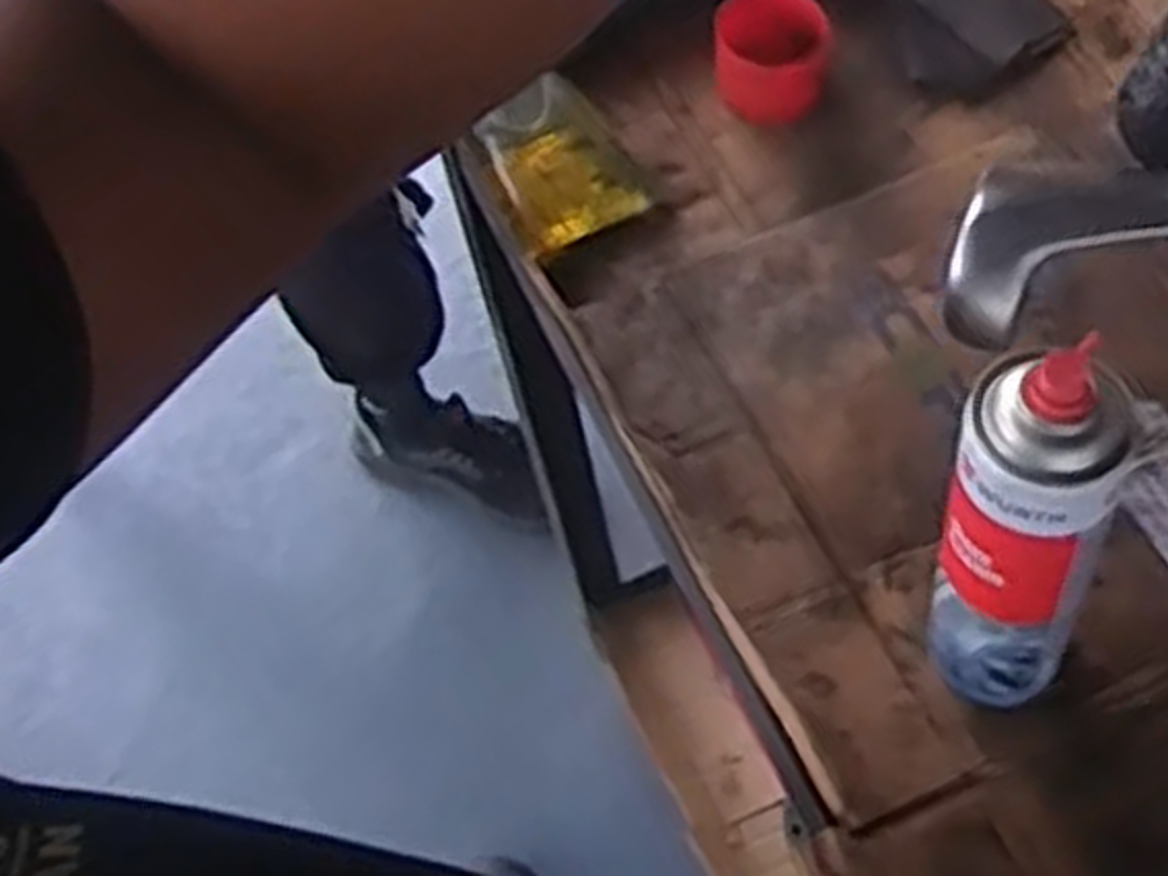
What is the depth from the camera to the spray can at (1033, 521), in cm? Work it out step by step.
Edge pixels: (1066, 346), (1001, 707)
Real span across the line of sight: about 15.4 cm
Span in pixels = sqrt((1066 - 1001)^2 + (707 - 346)^2) = 367 px
Focal length: about 1530 px
Depth = focal length * real span / span in pixels = 1530 * 15.4 / 367 = 64.2 cm
